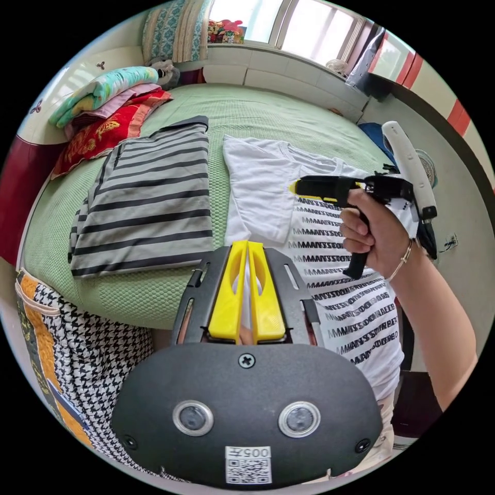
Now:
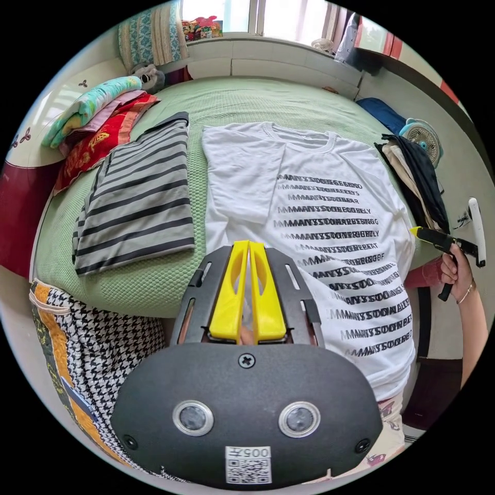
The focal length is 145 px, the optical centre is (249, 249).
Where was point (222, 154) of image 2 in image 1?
[244, 168]
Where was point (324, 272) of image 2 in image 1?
[331, 291]
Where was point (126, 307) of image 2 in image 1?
[128, 316]
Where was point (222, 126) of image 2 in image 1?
[241, 138]
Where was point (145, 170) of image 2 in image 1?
[162, 171]
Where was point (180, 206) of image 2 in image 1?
[201, 217]
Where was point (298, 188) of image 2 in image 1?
[310, 212]
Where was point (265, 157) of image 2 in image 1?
[282, 175]
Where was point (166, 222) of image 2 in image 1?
[184, 232]
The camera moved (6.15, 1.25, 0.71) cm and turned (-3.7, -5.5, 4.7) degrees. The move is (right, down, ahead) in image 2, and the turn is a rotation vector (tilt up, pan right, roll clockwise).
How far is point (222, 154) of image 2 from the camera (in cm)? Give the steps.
Same point in image 1: (244, 168)
Lens distortion: too large to triangulate
Estimated depth ≈ 30.0 cm
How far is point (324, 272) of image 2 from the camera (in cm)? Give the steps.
Same point in image 1: (331, 291)
Lens distortion: too large to triangulate
Estimated depth ≈ 23.4 cm
